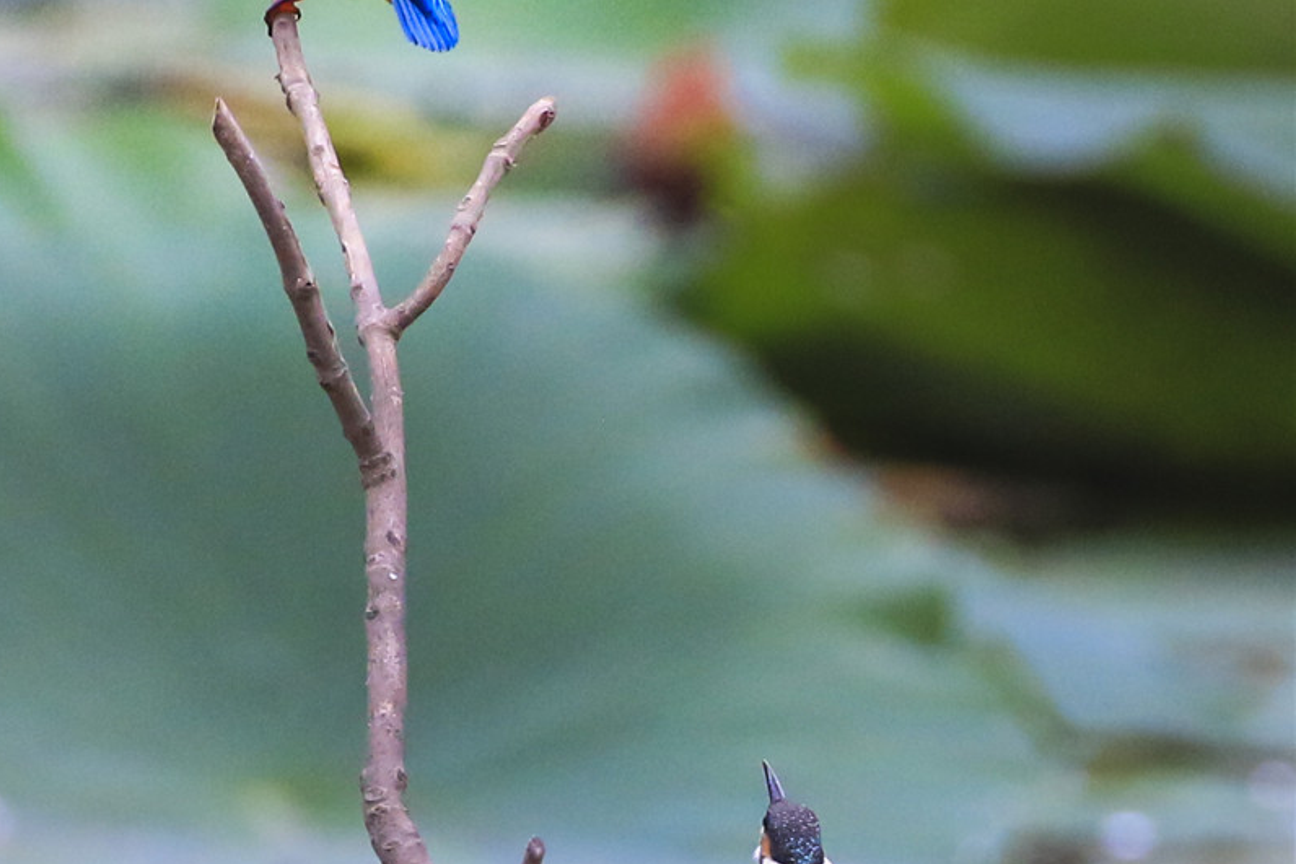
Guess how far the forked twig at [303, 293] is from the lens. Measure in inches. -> 47.3 inches
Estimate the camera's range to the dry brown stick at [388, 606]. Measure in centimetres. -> 123.1 centimetres
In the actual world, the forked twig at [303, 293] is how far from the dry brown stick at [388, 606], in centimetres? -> 10.7 centimetres
